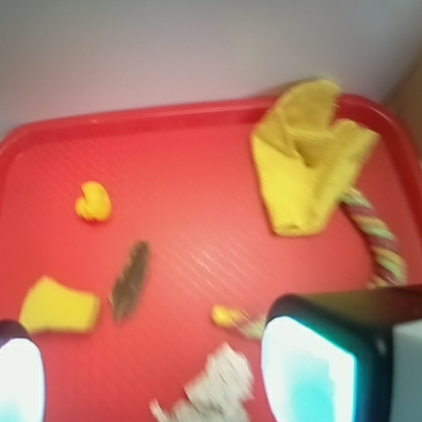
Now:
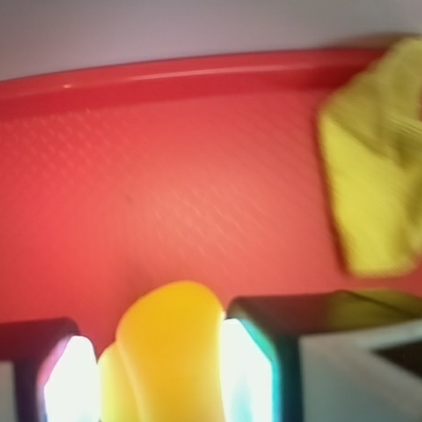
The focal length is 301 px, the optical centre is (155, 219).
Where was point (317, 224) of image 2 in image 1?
[252, 202]
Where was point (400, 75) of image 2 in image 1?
[300, 107]
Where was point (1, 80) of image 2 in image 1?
[56, 117]
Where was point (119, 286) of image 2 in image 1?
[119, 241]
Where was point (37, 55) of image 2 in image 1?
[80, 102]
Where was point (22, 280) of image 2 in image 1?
[56, 237]
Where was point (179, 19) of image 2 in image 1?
[160, 82]
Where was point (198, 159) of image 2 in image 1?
[174, 164]
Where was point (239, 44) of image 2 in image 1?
[198, 96]
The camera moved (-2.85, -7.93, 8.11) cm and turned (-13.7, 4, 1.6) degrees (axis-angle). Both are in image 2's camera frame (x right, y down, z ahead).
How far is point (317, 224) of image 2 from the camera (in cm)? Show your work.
Same point in image 1: (252, 202)
Lens distortion: small
With the camera's turn undone = (252, 202) rotated by (13.7, -4, -1.6) degrees = (231, 126)
Shift in y = 126 - 224 = -98 px
Pixels from centre = 126 - 219 = -93 px
Depth = (focal length × move down - pixels from centre × move ahead) / shift = (301 × (-7.93) - (-93) × 8.11) / (-98) = (-2386.93 - (-754.23)) / (-98) = -1632.7 / (-98) = 16.7 cm
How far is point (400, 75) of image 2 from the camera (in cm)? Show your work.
Same point in image 1: (300, 107)
Lens distortion: too large to triangulate
Estimated depth ≈ 14.7 cm
